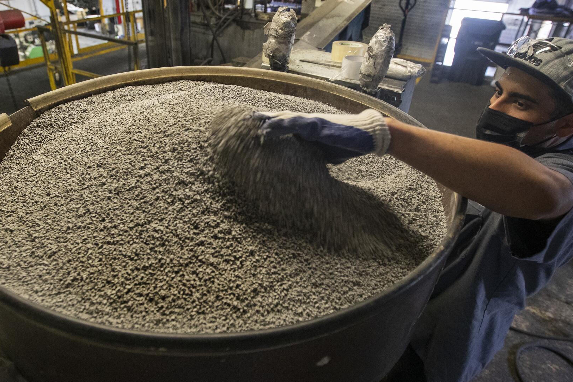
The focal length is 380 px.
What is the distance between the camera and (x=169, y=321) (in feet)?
2.07

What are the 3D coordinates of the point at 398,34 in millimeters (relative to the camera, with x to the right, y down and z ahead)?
(1769, -2472, 6234)

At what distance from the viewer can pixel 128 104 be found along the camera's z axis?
1256 millimetres

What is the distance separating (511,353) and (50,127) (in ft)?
8.07

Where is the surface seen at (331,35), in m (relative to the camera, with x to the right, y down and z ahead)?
(0.38, -1.34, 3.36)

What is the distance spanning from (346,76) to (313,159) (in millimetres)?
1644

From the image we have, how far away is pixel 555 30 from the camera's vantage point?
18.3 feet

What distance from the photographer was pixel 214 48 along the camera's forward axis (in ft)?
15.9

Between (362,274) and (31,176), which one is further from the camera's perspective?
(31,176)

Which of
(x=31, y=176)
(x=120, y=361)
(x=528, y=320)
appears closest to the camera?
(x=120, y=361)

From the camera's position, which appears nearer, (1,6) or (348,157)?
(348,157)

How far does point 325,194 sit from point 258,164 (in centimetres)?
18

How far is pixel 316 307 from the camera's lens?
70 cm

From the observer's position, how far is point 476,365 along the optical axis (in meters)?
1.34

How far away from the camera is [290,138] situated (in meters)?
0.90

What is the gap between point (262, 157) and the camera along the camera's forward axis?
860 millimetres

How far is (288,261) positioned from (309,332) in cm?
21

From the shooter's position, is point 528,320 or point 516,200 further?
point 528,320

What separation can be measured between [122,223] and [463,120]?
4920mm

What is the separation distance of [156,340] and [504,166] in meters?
0.73

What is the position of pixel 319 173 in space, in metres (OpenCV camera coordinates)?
(0.08, -0.04, 0.95)

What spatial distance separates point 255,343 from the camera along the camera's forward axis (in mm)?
549

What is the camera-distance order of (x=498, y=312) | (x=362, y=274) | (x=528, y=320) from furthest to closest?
(x=528, y=320) > (x=498, y=312) > (x=362, y=274)
